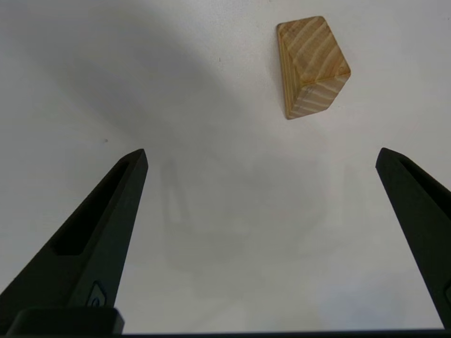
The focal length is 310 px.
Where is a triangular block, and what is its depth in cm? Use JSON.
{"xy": [312, 66], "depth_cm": 13.8}
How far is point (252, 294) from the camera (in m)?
0.221
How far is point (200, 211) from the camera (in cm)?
17.8
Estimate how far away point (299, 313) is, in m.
0.245
